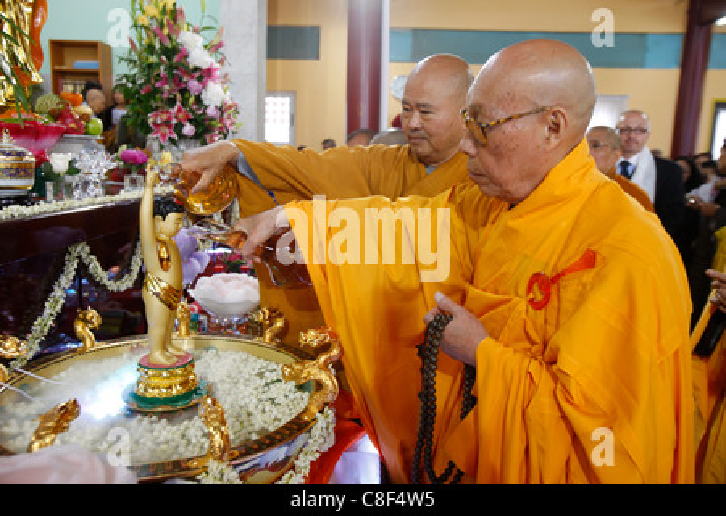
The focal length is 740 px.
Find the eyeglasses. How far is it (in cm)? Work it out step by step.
Pixel: (483, 128)
Edges: (467, 128), (549, 108)
Size in pixels = √((549 - 467)² + (128 - 108)²) = 84 px
True size ≈ 16.5 cm
Depth = focal length × true size / size in pixels = 740 × 16.5 / 84 = 145.4 cm
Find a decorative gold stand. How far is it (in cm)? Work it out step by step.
Pixel: (165, 386)
Edges: (125, 394), (204, 381)
Size in pixels = √((204 - 125)² + (394 - 381)²) = 80 px
True size ≈ 14.5 cm
Depth = focal length × true size / size in pixels = 740 × 14.5 / 80 = 134.1 cm
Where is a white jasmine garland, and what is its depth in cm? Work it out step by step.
Pixel: (66, 282)
Edges: (10, 363), (139, 242)
Size in pixels = √((139 - 10)² + (363 - 242)²) = 177 px
True size ≈ 43.5 cm
Depth = focal length × true size / size in pixels = 740 × 43.5 / 177 = 181.9 cm
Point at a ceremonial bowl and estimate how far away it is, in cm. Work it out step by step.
Pixel: (226, 294)
Edges: (189, 292), (258, 295)
Size in pixels = √((258 - 189)² + (295 - 292)²) = 69 px
True size ≈ 17.8 cm
Depth = focal length × true size / size in pixels = 740 × 17.8 / 69 = 190.9 cm
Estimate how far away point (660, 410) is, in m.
1.307
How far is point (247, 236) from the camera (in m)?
1.622
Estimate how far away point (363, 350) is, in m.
1.678
